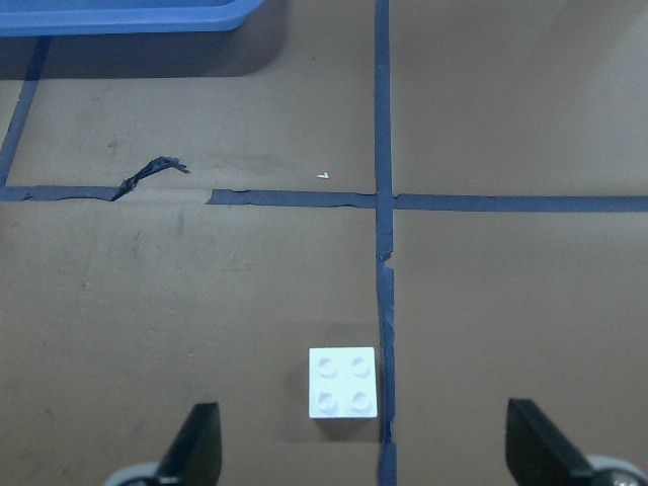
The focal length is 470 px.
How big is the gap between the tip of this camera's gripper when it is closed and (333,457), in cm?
8.0

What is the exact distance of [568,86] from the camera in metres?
0.30

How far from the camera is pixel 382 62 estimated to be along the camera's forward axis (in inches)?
12.31

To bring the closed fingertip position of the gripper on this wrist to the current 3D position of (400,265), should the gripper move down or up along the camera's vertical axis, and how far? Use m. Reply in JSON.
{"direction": "up", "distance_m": 0.046}

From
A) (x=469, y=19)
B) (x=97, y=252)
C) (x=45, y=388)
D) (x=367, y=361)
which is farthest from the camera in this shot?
(x=469, y=19)

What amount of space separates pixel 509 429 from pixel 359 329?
0.11m

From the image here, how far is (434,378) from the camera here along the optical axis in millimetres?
237

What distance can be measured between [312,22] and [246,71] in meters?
0.06

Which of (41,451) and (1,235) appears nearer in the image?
(41,451)

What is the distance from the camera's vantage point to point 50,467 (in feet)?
0.74

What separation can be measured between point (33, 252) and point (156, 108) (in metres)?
0.12

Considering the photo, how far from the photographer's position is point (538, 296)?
251 mm

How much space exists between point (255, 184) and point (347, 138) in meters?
0.06

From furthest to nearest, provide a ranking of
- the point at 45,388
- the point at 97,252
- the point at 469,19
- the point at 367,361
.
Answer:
the point at 469,19, the point at 97,252, the point at 45,388, the point at 367,361

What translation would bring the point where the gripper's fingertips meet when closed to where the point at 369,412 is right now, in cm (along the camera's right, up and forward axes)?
(0.7, -1.8, 5.2)

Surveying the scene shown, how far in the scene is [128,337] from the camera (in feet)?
0.82

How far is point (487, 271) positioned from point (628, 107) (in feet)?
0.48

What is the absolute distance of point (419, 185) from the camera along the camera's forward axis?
0.912 feet

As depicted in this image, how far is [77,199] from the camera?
28.2 cm

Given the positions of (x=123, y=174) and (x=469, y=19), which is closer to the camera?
(x=123, y=174)

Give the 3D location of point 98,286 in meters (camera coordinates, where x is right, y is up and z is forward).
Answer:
(-0.129, -0.026, 0.261)

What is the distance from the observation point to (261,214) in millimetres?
274

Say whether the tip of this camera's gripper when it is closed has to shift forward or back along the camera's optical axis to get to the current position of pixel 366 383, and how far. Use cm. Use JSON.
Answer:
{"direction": "forward", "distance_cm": 5.7}

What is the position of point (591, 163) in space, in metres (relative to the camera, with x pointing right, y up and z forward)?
(0.157, 0.046, 0.280)

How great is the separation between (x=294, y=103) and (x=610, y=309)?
0.719 feet

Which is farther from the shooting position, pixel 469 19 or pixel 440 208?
pixel 469 19

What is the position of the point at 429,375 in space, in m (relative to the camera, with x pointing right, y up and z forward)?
(0.051, -0.069, 0.238)
